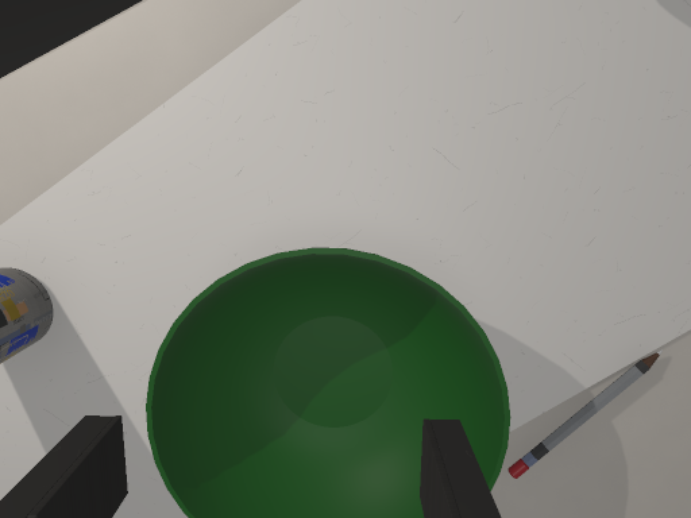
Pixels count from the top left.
What depth would a depth sensor at the camera report for the surface at (373, 192)?

approximately 31.9 centimetres

camera to the bowl near (319, 389) distance pls

approximately 34.3 centimetres

At what distance from the camera does the surface at (504, 74) appear?

approximately 30.3 centimetres

How far is the surface at (78, 146) from me, looking through this camera?

approximately 32.1 centimetres

